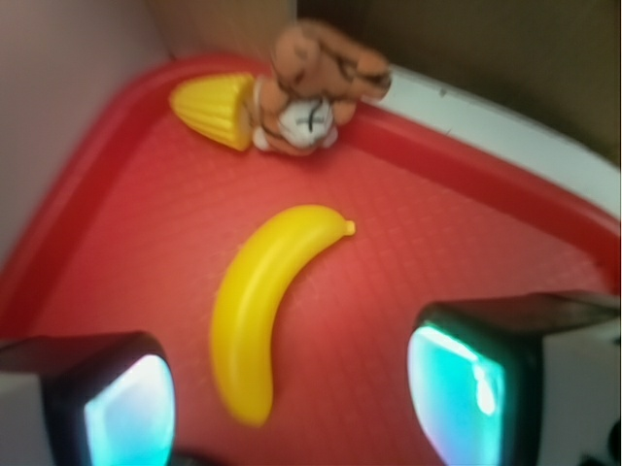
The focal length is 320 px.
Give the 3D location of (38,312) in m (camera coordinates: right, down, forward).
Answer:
(-0.120, 0.035, 0.141)

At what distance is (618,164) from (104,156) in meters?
0.28

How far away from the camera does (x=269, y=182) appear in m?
0.16

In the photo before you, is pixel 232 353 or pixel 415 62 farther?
pixel 415 62

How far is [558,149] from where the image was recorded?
170 mm

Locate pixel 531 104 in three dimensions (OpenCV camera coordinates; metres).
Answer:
(0.134, -0.076, 0.171)

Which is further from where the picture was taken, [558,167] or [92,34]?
[558,167]

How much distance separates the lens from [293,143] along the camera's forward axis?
0.13 metres

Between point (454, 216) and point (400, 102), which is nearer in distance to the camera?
point (454, 216)

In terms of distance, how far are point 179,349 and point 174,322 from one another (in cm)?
1.2

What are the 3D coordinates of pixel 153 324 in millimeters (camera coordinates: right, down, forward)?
(-63, 39, 141)

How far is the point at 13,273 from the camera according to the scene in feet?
0.43

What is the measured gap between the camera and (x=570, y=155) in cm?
16.9

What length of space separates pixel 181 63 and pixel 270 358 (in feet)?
0.50

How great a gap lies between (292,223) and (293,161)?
46mm

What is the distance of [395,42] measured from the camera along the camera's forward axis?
0.595 feet

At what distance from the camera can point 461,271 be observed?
14.7 cm

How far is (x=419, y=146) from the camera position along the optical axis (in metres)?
0.15

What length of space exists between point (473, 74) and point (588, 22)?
6.1cm

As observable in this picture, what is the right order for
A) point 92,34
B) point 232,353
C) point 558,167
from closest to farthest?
point 232,353, point 92,34, point 558,167

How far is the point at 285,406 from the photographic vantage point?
0.436 feet

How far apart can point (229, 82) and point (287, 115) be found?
32 mm

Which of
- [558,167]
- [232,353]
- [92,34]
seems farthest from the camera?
[558,167]
